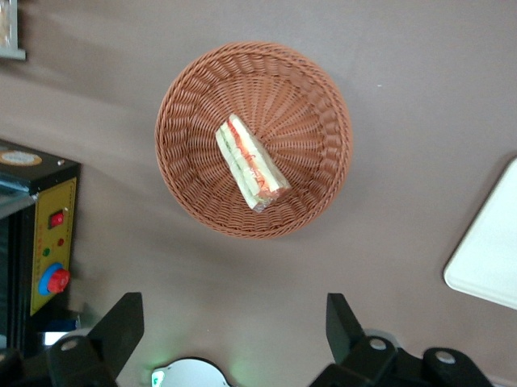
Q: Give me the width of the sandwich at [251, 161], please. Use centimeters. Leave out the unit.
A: 5.6
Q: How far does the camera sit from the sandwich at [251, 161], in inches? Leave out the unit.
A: 17.0
